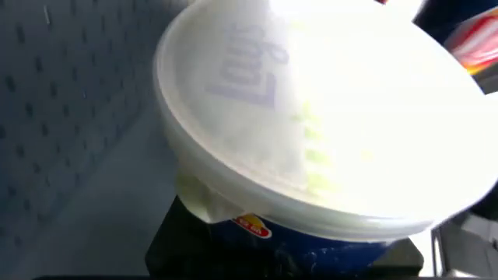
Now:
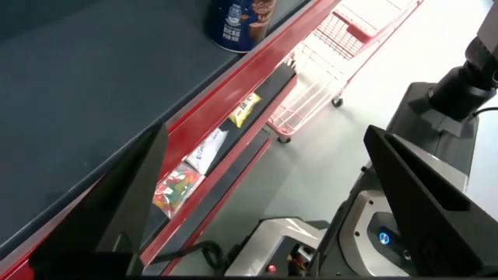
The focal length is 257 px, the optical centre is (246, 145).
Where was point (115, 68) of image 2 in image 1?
out of view
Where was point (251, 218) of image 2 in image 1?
out of view
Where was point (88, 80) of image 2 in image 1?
out of view
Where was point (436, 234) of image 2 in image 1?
on the gripper
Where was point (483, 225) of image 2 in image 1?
on the gripper
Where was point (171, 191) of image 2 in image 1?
out of view
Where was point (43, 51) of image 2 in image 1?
out of view
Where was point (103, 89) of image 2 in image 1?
out of view
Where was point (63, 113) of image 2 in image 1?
out of view
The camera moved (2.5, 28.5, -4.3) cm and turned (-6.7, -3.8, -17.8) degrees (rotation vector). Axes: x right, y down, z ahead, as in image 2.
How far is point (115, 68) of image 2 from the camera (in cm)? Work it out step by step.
Same point in image 1: out of view, so can't triangulate
Estimated depth ≈ 21.2 cm
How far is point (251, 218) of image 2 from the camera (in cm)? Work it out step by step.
Same point in image 1: out of view, so can't triangulate
Estimated depth ≈ 114.3 cm
